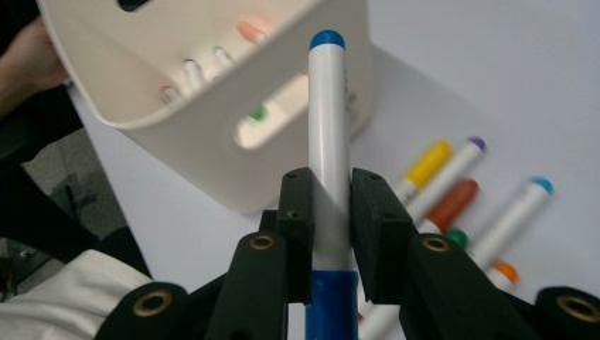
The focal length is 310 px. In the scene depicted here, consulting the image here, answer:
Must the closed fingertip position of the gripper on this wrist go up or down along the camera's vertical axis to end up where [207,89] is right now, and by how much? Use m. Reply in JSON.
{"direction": "up", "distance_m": 0.045}

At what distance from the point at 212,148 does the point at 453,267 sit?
0.477 feet

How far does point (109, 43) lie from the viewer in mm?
321

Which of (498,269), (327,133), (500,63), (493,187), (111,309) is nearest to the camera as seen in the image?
(327,133)

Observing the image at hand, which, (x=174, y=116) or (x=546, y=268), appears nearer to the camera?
(x=174, y=116)

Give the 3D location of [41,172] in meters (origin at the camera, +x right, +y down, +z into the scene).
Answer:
(-1.247, 0.009, 1.471)

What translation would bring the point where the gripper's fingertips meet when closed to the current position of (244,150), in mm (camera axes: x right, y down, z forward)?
(-44, -19, 82)

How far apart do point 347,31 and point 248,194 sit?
13.2 centimetres

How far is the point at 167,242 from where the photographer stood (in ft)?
0.933

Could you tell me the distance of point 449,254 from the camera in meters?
0.064

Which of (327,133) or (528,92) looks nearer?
(327,133)

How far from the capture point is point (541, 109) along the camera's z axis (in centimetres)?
25.0

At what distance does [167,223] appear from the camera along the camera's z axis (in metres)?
0.294

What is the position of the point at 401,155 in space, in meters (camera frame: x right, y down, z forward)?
(0.087, -0.013, 0.263)

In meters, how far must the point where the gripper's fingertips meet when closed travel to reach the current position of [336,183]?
0.014

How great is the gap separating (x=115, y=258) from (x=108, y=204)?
1.020 m

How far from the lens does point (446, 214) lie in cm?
21.9

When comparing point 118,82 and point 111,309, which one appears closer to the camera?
point 118,82

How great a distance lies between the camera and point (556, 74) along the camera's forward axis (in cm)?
26.1

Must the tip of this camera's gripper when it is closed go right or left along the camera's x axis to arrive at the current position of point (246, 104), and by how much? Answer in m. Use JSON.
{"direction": "left", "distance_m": 0.038}

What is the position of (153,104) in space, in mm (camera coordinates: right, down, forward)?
(-161, -72, 336)

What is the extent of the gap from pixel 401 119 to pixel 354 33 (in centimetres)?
11.6

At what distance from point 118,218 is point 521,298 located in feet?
4.362

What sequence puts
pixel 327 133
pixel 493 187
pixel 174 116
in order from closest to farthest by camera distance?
pixel 327 133
pixel 174 116
pixel 493 187

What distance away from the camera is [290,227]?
7.4 cm

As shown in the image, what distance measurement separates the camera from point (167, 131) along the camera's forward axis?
0.495 feet

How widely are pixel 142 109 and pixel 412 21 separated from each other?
0.957 ft
